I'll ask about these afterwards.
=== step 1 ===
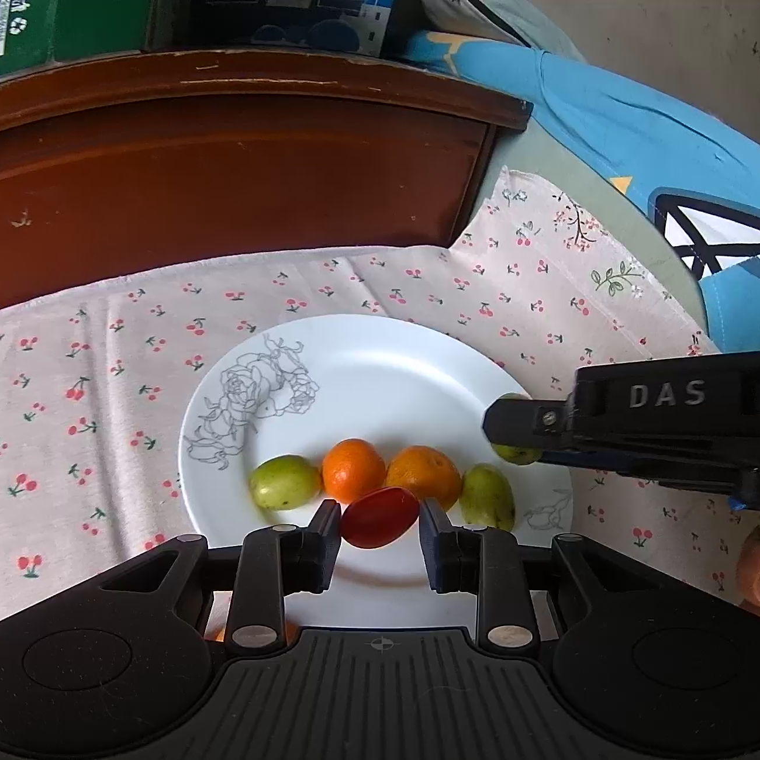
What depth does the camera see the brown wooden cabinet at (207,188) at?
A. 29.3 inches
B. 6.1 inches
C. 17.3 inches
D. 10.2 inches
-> D
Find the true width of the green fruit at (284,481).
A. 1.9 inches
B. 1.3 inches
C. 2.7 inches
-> B
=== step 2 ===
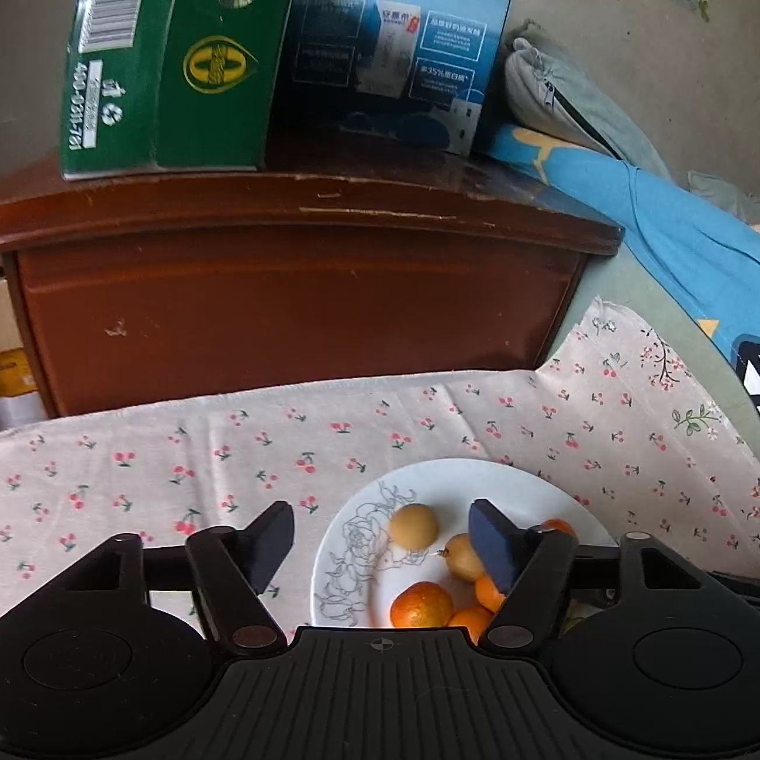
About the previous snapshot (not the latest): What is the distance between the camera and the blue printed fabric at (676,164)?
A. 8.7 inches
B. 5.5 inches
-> A
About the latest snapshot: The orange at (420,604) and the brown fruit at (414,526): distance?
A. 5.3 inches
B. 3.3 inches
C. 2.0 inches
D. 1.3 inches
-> C
